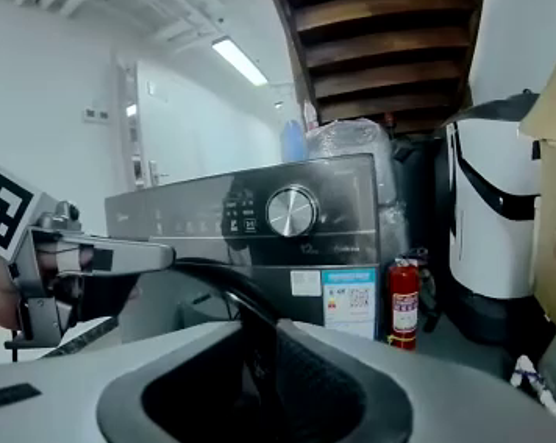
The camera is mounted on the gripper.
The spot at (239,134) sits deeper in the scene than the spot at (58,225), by 3.12 m.
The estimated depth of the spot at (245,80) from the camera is 3.24 m.
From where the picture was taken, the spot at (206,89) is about 2.51 m away.
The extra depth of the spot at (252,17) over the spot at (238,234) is 1.48 m.
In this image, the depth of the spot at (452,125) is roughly 0.96 m.
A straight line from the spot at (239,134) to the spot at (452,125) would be 2.83 m long.
